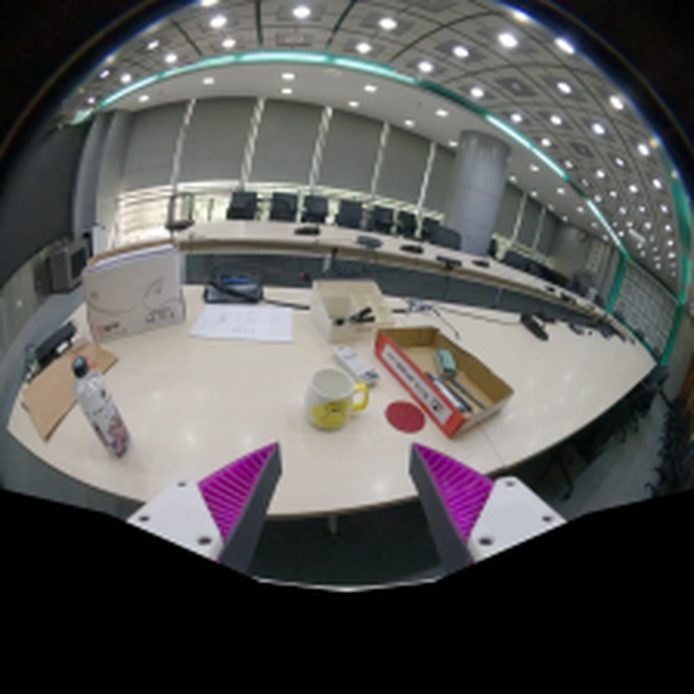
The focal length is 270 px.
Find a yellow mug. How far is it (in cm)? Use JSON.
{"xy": [336, 398], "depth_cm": 45.2}
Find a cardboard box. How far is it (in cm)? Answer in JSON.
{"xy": [407, 367], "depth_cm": 62.8}
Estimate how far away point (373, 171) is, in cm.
490.3
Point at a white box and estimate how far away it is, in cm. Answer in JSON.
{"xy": [329, 302], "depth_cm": 79.5}
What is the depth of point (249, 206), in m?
4.013
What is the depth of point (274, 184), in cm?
435.8
